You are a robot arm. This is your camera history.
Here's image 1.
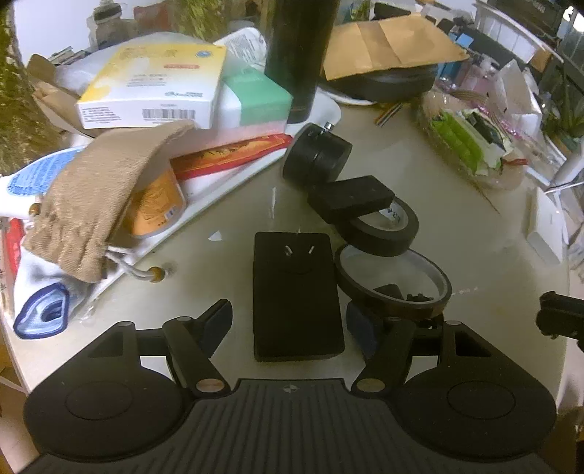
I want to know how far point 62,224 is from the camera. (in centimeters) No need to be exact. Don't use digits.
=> twelve centimetres
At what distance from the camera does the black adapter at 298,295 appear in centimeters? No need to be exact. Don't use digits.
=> sixteen centimetres
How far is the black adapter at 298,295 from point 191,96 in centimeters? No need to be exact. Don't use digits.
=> fifteen centimetres
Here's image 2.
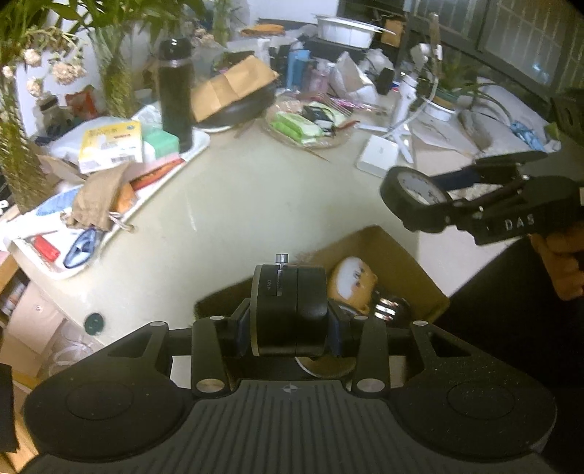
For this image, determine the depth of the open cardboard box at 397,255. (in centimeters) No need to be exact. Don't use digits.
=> thirty centimetres
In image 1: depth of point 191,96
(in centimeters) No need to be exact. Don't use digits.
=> sixteen centimetres
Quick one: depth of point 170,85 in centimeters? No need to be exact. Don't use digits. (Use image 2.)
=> forty centimetres
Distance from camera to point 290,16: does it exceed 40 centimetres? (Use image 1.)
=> no
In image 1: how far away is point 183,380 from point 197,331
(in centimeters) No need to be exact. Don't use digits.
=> four centimetres
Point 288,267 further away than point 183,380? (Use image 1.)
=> yes
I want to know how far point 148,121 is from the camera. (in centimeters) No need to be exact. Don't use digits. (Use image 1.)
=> sixteen centimetres
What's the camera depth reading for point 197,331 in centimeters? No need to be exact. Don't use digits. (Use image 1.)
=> ten centimetres
